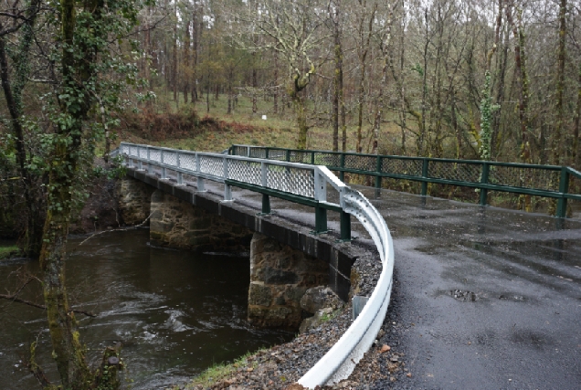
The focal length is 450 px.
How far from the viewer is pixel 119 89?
679 centimetres

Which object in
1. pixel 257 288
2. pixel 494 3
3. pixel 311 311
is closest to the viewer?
pixel 311 311

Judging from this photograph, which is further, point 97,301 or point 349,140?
point 349,140

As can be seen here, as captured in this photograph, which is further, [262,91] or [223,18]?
[223,18]

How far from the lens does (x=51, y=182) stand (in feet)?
20.3

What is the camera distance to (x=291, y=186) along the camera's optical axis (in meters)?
7.05

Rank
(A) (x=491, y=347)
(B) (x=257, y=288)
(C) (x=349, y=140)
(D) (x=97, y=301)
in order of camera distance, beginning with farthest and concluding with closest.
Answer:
(C) (x=349, y=140) → (D) (x=97, y=301) → (B) (x=257, y=288) → (A) (x=491, y=347)

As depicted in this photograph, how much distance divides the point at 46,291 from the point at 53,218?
99cm

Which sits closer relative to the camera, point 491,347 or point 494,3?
point 491,347

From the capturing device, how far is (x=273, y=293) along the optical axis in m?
8.29

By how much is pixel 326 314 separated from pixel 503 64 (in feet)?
58.8

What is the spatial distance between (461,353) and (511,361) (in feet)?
1.08

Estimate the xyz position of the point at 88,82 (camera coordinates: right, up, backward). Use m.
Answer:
(-2.83, 1.57, -6.34)

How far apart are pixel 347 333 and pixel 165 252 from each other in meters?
12.8

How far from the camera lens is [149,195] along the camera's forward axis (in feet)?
65.4

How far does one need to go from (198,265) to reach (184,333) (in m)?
4.95

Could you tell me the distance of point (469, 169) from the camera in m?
10.3

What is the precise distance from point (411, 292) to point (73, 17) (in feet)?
18.4

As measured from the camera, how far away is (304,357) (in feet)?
11.8

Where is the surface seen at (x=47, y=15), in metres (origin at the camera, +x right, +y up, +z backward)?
(-3.63, 2.68, -6.79)

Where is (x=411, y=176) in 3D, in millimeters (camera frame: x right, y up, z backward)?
(3013, 455, -11297)

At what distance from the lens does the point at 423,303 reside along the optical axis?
426 cm

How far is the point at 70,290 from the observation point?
1066cm
